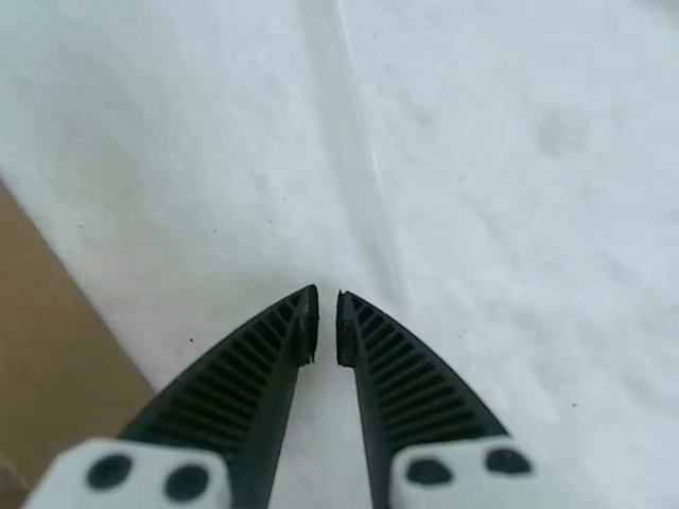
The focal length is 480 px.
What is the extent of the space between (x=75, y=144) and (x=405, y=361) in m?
0.114

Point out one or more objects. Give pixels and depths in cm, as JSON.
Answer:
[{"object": "box", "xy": [48, 351], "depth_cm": 12.6}]

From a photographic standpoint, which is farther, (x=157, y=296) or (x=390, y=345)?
(x=157, y=296)

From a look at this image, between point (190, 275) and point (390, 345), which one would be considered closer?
point (390, 345)

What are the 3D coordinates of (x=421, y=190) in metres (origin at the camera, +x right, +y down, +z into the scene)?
(0.024, -0.016, 0.130)

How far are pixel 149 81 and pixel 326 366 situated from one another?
0.097m

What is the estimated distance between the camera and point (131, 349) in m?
0.153

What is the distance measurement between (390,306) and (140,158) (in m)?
0.084

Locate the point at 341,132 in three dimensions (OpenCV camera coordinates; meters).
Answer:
(0.002, -0.032, 0.130)

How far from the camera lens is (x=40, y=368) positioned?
0.398 ft

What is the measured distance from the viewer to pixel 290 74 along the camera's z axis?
12.9cm

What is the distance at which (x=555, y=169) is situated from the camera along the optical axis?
12.3cm

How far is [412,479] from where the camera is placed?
76 mm

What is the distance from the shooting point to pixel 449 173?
0.419 feet

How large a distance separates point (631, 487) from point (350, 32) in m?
0.148

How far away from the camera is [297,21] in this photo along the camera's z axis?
126mm

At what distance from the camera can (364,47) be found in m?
0.125
